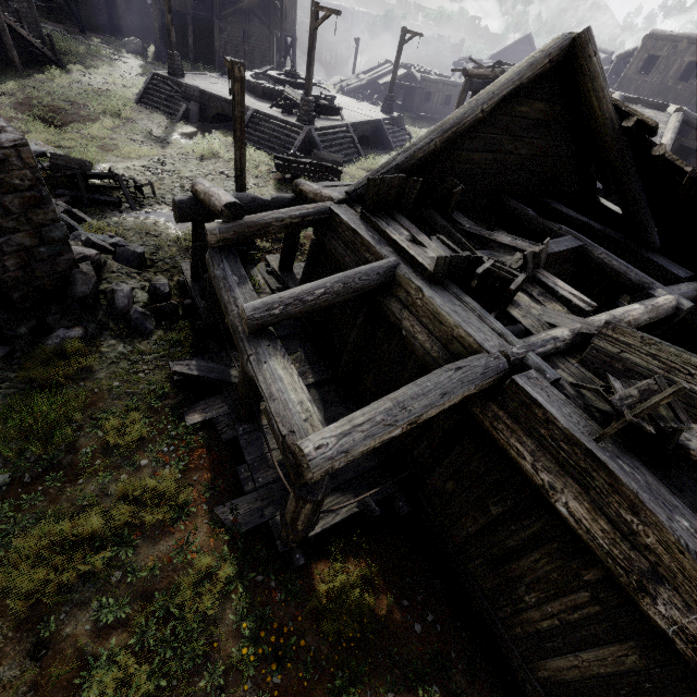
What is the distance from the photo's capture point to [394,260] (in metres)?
5.39

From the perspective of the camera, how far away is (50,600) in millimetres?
4023

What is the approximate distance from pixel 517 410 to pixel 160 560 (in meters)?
4.90

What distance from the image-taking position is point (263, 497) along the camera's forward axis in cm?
552

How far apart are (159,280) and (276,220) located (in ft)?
14.7

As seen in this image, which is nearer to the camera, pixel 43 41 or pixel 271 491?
pixel 271 491

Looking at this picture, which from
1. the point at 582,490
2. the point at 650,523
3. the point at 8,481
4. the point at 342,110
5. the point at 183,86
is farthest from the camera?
the point at 342,110

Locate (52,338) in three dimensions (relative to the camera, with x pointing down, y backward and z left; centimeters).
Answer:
(-20, -673, 571)

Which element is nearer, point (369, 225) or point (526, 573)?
point (526, 573)

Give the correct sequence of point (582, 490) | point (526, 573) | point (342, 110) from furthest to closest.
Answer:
1. point (342, 110)
2. point (526, 573)
3. point (582, 490)

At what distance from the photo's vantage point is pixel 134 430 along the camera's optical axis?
18.8 feet

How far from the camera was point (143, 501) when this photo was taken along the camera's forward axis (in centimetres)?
503

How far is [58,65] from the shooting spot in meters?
23.9

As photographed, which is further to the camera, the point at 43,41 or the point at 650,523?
the point at 43,41

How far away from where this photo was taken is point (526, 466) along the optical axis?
12.5 ft

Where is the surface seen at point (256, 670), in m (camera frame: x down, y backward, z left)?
(3.81, -4.12, 1.09)

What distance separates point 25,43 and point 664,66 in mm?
40797

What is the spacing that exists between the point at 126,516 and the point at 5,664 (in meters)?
1.59

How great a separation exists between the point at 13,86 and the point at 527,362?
96.7 ft

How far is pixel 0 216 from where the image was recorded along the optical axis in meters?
5.92

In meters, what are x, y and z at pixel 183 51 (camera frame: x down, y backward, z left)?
(-30.10, -35.34, 16.73)

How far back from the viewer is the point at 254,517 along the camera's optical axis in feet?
17.4

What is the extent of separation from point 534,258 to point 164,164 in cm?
1591
